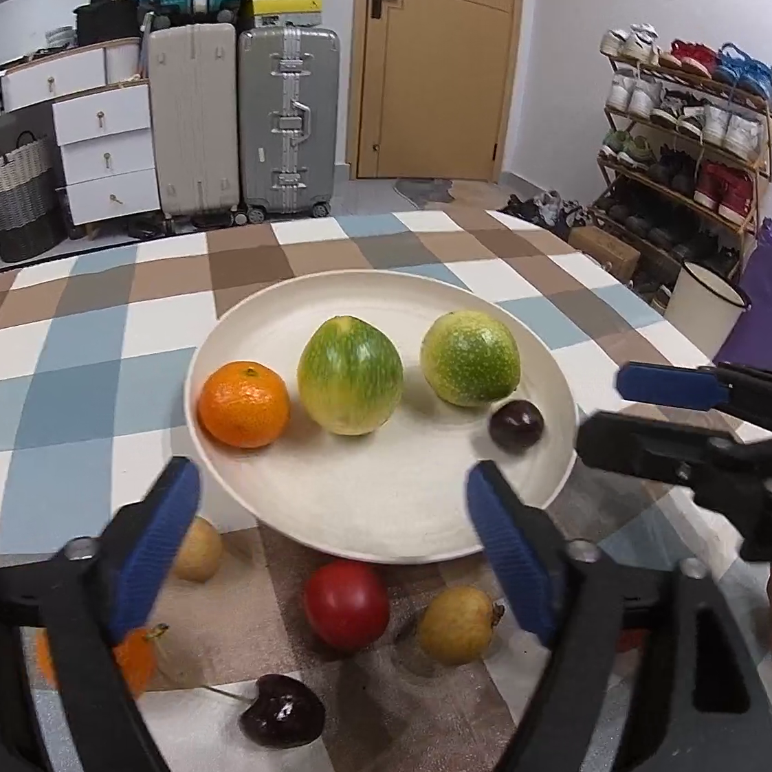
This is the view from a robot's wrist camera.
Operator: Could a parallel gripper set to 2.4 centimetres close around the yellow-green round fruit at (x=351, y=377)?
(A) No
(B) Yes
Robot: (A) No
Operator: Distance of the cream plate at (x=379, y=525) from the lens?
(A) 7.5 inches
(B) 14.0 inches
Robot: (A) 7.5 inches
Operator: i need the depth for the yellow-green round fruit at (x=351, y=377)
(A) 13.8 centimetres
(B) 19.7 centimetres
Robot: (B) 19.7 centimetres
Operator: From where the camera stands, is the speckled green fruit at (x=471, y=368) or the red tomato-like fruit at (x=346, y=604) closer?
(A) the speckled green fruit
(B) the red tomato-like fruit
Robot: (B) the red tomato-like fruit
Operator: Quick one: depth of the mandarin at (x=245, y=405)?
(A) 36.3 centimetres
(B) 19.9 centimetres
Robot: (B) 19.9 centimetres
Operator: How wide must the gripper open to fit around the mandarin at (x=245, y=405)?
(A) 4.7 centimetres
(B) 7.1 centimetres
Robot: (A) 4.7 centimetres
